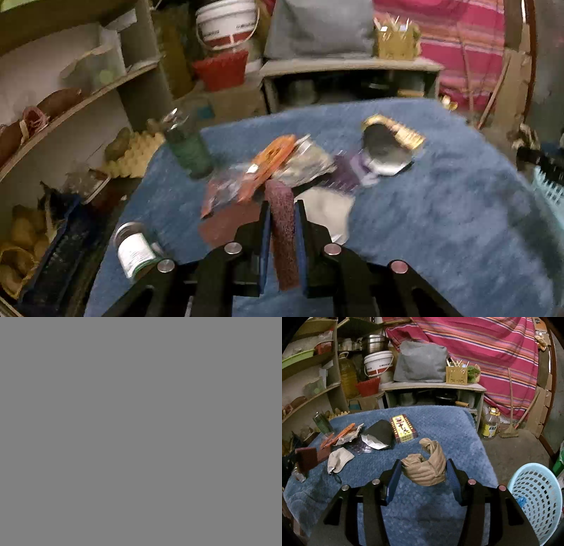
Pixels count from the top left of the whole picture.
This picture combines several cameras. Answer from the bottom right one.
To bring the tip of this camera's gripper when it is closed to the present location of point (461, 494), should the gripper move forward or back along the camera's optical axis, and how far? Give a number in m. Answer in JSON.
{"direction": "back", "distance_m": 0.064}

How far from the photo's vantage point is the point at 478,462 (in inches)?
8.29

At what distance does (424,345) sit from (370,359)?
1.615 feet

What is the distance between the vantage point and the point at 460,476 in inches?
3.25

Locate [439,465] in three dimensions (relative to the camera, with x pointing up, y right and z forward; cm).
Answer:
(-3.2, 1.6, 10.4)

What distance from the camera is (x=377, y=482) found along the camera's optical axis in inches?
2.84

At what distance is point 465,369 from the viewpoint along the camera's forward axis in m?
0.603

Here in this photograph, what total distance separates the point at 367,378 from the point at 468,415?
3.200ft

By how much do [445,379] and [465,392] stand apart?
0.182m

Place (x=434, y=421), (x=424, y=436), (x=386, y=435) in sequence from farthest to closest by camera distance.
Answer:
(x=434, y=421), (x=424, y=436), (x=386, y=435)

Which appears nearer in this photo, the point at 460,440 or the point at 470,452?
the point at 470,452

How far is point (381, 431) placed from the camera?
26.5 cm

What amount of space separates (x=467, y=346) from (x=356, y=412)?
116.5 centimetres

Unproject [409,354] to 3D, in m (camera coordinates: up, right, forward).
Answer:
(0.585, -0.103, 0.657)

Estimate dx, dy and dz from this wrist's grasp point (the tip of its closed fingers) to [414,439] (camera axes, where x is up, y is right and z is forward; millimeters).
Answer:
(17, -26, 169)

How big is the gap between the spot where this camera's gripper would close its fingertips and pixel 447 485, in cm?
8.9

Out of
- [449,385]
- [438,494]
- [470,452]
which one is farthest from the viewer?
[449,385]

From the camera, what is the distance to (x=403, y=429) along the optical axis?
310 millimetres

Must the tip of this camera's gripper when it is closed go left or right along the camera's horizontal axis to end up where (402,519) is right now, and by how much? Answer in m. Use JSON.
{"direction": "left", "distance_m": 0.035}

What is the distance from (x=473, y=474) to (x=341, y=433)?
426 mm

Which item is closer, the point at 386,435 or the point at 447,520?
the point at 447,520

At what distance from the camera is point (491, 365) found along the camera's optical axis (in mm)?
793

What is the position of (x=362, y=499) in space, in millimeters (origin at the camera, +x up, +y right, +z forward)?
(-52, -47, 62)

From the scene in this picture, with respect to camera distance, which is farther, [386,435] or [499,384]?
[499,384]

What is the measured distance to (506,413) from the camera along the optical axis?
101.9 centimetres

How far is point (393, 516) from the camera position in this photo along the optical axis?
0.135m

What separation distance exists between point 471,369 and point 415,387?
489 mm
